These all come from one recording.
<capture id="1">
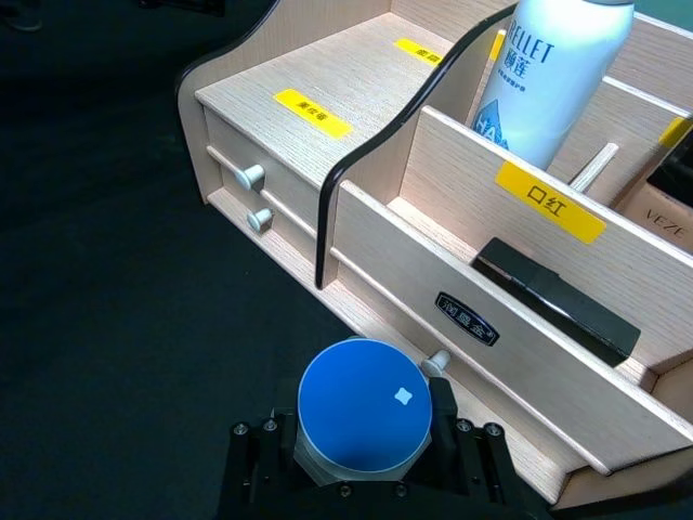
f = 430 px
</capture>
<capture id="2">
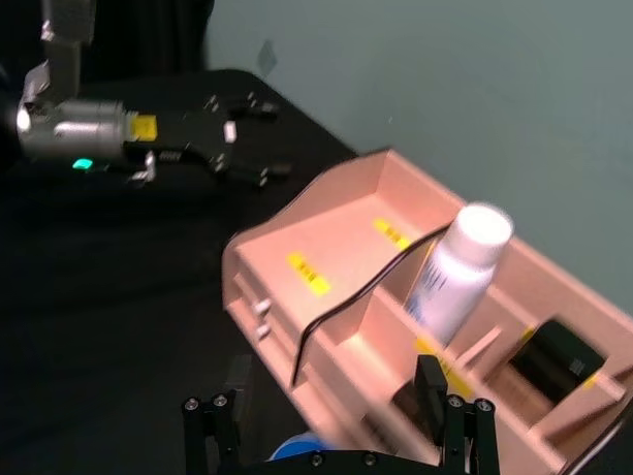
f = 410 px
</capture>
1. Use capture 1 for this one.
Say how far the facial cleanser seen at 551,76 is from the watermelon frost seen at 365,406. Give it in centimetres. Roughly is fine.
15 cm.
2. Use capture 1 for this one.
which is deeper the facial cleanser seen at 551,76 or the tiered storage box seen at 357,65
The tiered storage box.
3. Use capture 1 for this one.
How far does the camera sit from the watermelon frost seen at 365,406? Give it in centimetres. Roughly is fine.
16 cm.
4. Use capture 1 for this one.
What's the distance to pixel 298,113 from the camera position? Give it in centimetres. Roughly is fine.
23 cm.
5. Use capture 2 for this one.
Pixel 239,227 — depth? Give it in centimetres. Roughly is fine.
50 cm.
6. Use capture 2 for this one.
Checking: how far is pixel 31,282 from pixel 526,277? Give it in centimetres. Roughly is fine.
45 cm.
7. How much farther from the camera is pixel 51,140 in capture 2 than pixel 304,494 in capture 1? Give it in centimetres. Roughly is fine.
22 cm.
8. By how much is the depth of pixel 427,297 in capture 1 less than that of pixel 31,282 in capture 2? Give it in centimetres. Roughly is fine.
20 cm.
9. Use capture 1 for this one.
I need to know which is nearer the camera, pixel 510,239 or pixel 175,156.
Pixel 510,239.
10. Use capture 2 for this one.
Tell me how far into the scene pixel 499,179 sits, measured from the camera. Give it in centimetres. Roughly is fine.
50 cm.
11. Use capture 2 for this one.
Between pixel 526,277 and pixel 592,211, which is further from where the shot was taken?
Pixel 592,211.
